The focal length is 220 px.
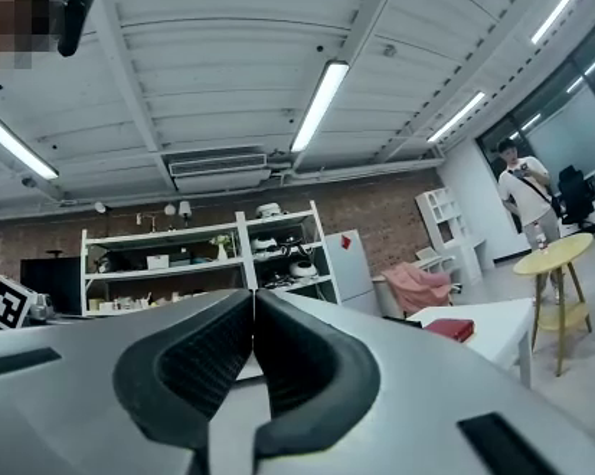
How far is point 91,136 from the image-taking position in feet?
5.33

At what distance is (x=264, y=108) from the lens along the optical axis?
219.2 centimetres

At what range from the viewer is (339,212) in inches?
155.37

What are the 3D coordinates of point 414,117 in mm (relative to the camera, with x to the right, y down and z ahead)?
(2062, -1903, 3227)

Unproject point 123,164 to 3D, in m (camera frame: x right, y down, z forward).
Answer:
(-2.440, -0.932, 2.349)

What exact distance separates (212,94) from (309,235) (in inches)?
99.40

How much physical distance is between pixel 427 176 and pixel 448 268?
2.27m

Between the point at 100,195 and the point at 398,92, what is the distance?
16.543 ft

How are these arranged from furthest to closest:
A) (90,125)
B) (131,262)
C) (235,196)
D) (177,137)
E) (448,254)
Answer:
(448,254)
(235,196)
(131,262)
(177,137)
(90,125)

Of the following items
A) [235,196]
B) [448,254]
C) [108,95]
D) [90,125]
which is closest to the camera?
[108,95]

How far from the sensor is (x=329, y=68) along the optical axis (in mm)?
1408

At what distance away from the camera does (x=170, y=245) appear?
2.85 meters

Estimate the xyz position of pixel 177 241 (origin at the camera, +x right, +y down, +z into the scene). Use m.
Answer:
(-1.613, 0.103, 2.735)

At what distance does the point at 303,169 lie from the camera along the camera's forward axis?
4.01 metres

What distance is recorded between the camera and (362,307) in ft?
9.76

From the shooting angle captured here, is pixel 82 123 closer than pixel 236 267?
Yes

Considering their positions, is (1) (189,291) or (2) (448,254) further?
(2) (448,254)

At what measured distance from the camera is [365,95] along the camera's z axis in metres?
2.41

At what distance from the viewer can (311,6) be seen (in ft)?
3.67

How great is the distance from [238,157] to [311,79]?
1.35 metres

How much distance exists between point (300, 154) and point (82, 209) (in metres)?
3.68

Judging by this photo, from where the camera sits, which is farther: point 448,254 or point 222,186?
point 448,254

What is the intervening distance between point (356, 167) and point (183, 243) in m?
3.11
